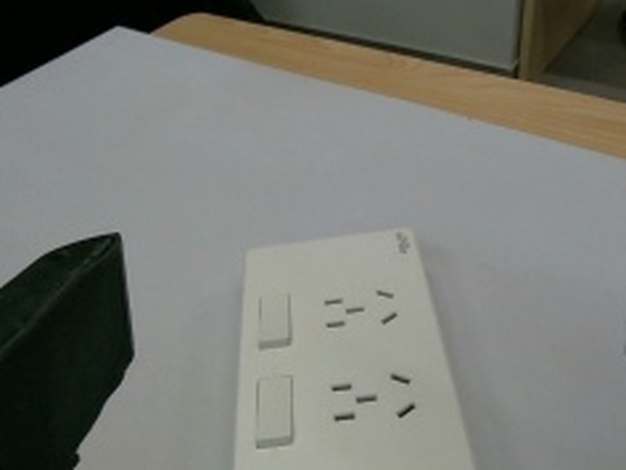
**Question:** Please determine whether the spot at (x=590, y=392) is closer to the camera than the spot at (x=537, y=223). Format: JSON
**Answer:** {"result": true}

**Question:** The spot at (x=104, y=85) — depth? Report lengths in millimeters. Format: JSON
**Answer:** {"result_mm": 505}

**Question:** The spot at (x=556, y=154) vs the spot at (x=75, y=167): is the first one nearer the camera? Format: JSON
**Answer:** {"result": true}

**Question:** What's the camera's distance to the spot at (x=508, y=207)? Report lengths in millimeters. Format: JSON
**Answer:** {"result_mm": 321}

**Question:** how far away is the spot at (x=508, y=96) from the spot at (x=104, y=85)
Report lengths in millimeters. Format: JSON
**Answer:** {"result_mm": 342}

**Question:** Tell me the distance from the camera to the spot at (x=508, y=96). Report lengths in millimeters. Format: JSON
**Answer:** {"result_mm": 440}

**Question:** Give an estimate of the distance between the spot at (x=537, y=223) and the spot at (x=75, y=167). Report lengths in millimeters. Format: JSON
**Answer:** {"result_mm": 313}

